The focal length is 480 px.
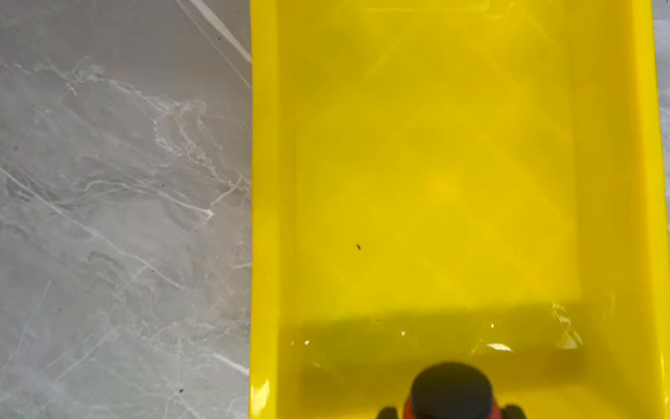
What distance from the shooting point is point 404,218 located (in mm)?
271

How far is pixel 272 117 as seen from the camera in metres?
0.20

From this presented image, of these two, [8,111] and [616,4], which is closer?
[616,4]

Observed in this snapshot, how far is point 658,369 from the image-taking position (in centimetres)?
19.8

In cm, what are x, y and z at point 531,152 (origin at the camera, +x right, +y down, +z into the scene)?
(11.7, -3.2, 26.7)

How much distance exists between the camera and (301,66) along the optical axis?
27.1 centimetres

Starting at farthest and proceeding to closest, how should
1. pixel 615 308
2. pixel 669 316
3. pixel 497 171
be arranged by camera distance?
pixel 497 171
pixel 615 308
pixel 669 316

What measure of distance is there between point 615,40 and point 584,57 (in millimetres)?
34

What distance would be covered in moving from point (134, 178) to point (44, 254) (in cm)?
5.2

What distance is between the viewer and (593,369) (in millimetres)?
254

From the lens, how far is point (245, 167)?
0.28 metres

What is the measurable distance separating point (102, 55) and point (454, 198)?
0.647 feet

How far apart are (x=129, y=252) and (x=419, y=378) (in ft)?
0.73

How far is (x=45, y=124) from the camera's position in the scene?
282 mm

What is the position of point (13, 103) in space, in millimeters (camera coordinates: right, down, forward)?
(-153, -52, 283)

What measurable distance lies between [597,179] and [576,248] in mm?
46

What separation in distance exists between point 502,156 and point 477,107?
31 millimetres

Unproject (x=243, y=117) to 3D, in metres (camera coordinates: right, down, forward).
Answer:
(-0.046, -0.047, 0.277)

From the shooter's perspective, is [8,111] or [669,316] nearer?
[669,316]

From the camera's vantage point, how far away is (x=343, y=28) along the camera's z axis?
0.888 feet

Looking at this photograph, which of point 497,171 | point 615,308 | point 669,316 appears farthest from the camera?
point 497,171

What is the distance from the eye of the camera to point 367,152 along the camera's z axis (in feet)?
0.89

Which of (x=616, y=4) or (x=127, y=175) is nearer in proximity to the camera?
(x=616, y=4)
